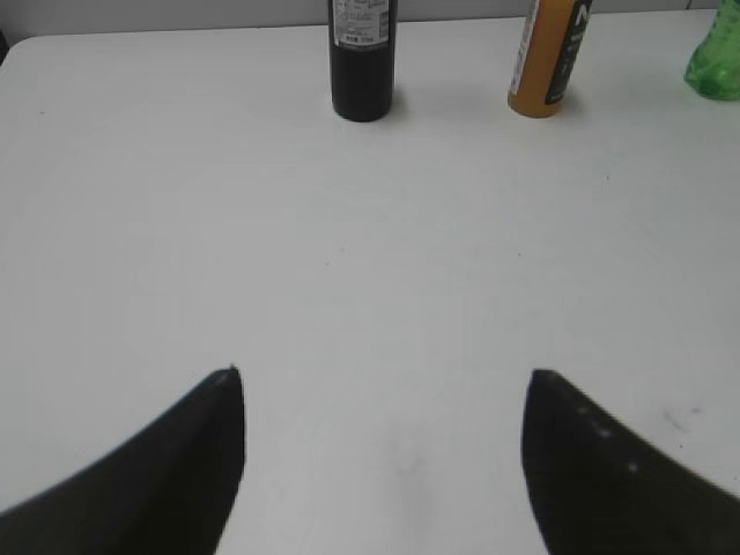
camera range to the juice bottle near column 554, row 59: 20.7 in
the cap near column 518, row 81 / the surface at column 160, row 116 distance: not in frame
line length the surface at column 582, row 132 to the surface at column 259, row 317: 14.5 in
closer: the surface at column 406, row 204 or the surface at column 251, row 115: the surface at column 406, row 204
